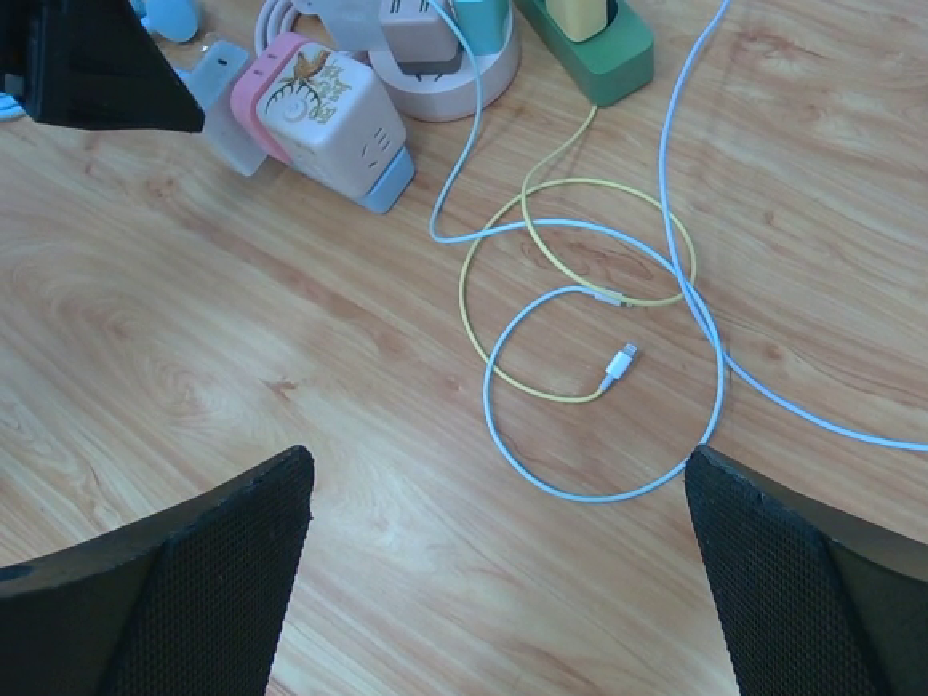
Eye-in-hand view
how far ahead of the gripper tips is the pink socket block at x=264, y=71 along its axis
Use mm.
~281 mm
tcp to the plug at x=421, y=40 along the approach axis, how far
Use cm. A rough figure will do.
~32 cm
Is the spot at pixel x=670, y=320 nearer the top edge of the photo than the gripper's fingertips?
yes
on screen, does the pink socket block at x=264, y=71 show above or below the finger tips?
above
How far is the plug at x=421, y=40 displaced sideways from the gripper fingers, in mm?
left by 50 mm
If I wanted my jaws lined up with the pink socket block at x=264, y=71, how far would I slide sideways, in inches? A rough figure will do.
left by 5 in
